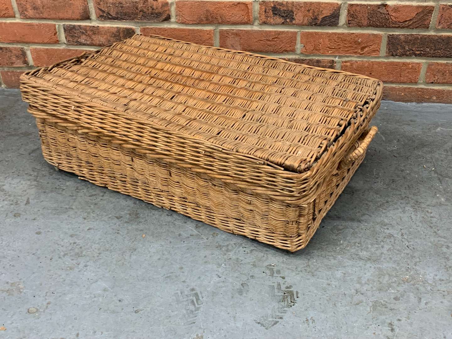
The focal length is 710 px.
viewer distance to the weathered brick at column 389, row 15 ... 6ft
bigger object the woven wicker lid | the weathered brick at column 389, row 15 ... The woven wicker lid
